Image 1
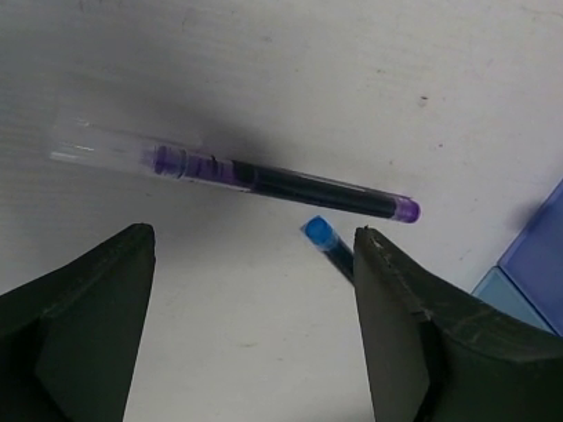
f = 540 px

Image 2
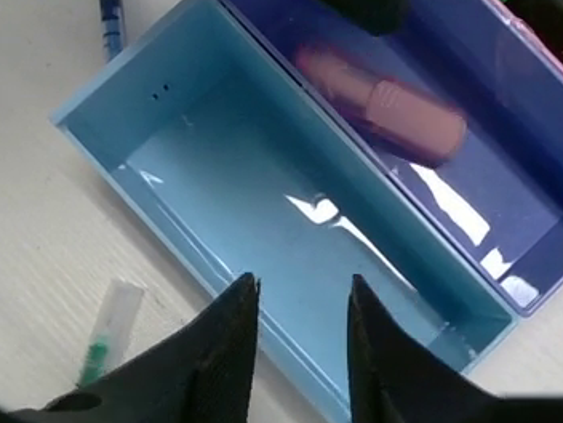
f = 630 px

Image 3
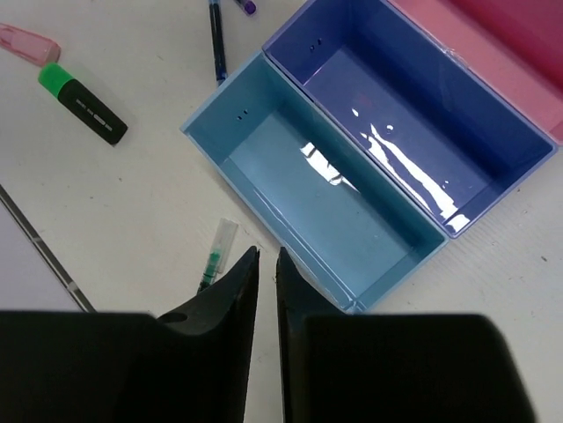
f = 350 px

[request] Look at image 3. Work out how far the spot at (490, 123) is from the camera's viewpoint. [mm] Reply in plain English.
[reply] The z-distance from the camera to the spot at (490, 123) is 211 millimetres.
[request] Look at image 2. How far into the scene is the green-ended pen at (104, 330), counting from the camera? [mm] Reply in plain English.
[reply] Measured from the camera, the green-ended pen at (104, 330) is 290 millimetres away.
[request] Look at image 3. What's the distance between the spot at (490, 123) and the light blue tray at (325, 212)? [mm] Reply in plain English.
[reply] The distance separating the spot at (490, 123) and the light blue tray at (325, 212) is roughly 126 millimetres.
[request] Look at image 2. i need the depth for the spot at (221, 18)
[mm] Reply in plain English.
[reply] The z-distance from the camera to the spot at (221, 18) is 235 millimetres.
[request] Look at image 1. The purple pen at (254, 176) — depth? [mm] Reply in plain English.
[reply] The camera's distance to the purple pen at (254, 176) comes out to 181 millimetres.
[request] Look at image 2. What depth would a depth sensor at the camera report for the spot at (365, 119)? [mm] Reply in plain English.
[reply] The distance from the camera to the spot at (365, 119) is 276 millimetres.
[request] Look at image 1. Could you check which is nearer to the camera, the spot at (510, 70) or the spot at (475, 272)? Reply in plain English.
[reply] Looking at the spot at (510, 70) and the spot at (475, 272), what sits nearer the lens is the spot at (510, 70).
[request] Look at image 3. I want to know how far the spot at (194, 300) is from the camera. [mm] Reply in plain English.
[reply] The camera sees the spot at (194, 300) at a depth of 91 millimetres.
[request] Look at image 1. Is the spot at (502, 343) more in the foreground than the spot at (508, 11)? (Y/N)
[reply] Y.
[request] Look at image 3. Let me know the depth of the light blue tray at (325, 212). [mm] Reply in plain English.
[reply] The light blue tray at (325, 212) appears at a camera distance of 275 millimetres.
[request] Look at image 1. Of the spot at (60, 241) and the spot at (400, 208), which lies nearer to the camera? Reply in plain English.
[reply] The nearer to the camera, of the spot at (60, 241) and the spot at (400, 208), is the spot at (60, 241).
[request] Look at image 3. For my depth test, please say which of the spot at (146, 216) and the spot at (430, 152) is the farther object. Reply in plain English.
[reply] As for the spot at (146, 216) and the spot at (430, 152), the farther away is the spot at (146, 216).
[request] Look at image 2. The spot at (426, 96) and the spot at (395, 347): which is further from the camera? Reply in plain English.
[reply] Of the spot at (426, 96) and the spot at (395, 347), the one farther from the camera is the spot at (426, 96).
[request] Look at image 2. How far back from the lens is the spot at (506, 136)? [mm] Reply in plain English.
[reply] The spot at (506, 136) sits 285 millimetres from the camera.
